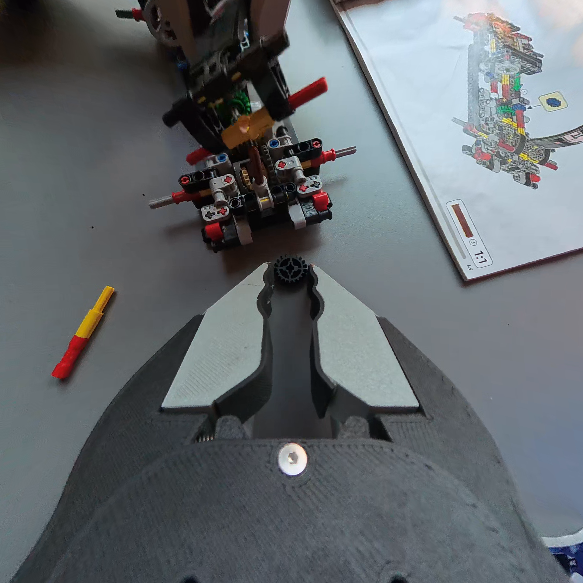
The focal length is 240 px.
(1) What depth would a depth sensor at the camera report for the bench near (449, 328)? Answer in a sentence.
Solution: The estimated depth of the bench near (449, 328) from the camera is 14.4cm.
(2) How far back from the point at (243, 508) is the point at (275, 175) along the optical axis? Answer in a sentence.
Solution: The depth offset of the point at (275, 175) relative to the point at (243, 508) is 10.1cm.
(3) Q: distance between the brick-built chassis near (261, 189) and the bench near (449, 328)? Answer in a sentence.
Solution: The brick-built chassis near (261, 189) and the bench near (449, 328) are 13.3cm apart.
